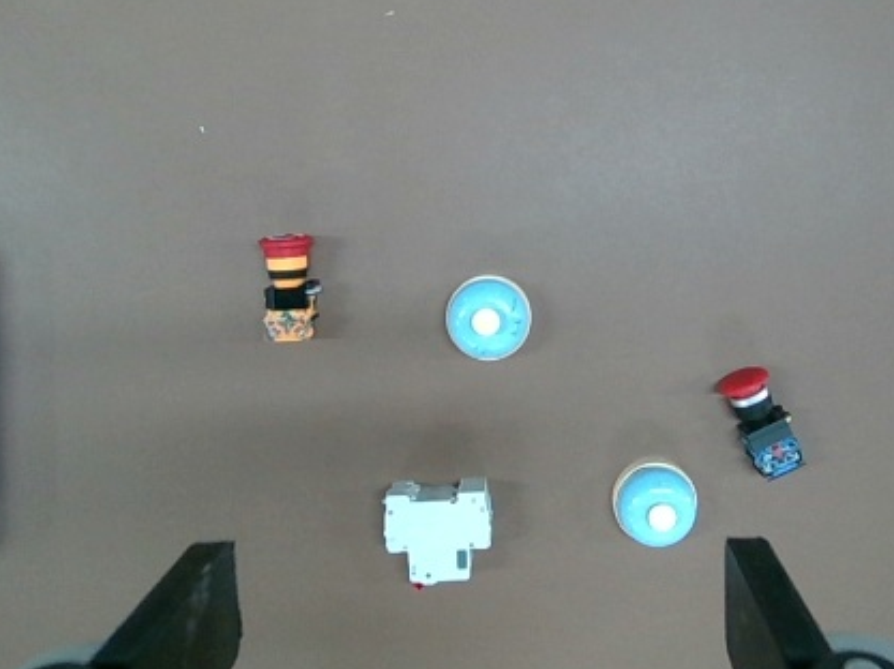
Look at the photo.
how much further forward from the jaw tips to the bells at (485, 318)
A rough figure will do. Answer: Approximately 43 cm
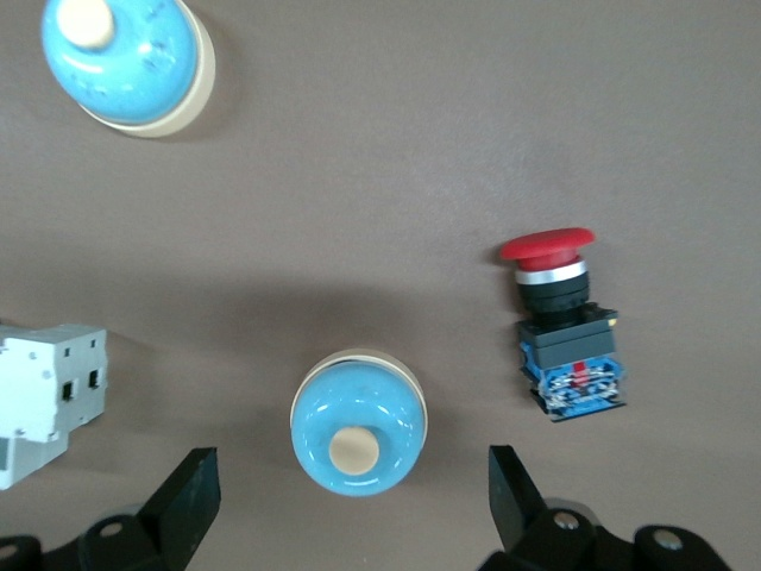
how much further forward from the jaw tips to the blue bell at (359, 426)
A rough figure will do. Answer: Approximately 2 cm
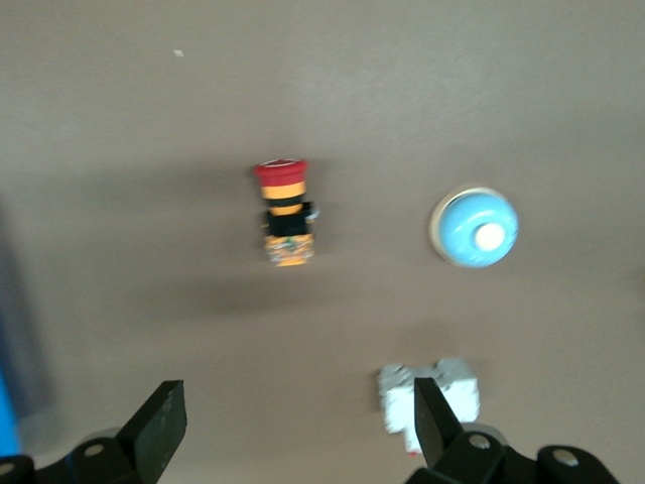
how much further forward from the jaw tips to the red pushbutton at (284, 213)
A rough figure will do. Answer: Approximately 13 cm
